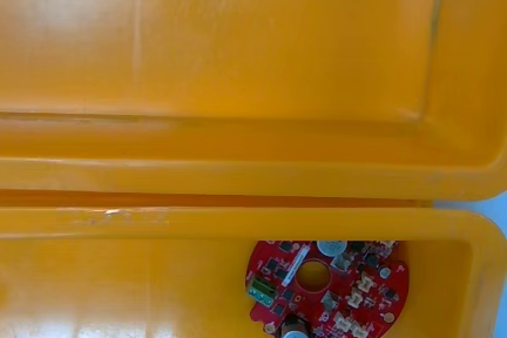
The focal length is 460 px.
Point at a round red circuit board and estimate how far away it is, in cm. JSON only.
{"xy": [355, 297], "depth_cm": 25.9}
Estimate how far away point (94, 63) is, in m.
0.239
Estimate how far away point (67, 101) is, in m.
0.244
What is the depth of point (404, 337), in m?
0.263
